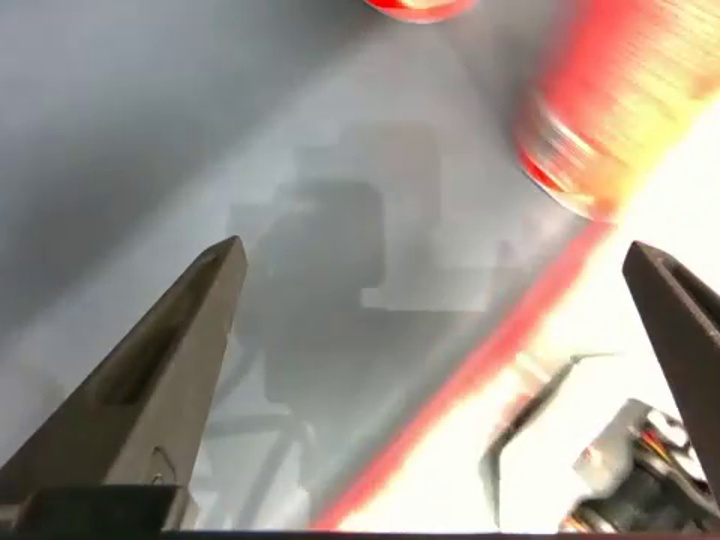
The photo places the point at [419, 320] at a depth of 207 mm.
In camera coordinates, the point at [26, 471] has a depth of 70 mm.
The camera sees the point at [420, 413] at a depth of 197 mm.
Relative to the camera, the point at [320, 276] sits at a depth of 218 mm.
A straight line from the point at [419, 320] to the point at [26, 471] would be 154 mm long.
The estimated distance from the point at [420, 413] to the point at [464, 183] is 103 mm.
